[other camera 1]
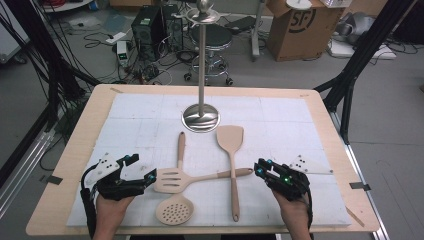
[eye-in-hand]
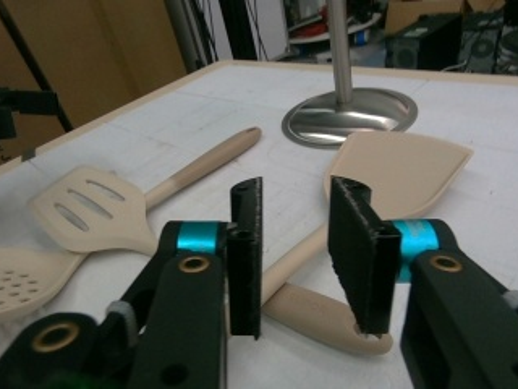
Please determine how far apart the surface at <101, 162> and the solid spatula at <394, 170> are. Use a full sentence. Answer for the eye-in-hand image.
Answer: The distance separating the surface at <101, 162> and the solid spatula at <394, 170> is roughly 0.35 m.
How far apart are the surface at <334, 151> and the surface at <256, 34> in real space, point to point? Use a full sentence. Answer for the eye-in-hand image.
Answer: The surface at <334, 151> and the surface at <256, 34> are 1.38 m apart.
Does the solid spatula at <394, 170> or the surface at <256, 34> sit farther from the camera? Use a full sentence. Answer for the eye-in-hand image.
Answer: Measured from the camera, the farther of the solid spatula at <394, 170> and the surface at <256, 34> is the surface at <256, 34>.
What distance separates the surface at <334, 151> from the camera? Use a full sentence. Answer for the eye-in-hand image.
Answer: The camera is separated from the surface at <334, 151> by 0.34 m.
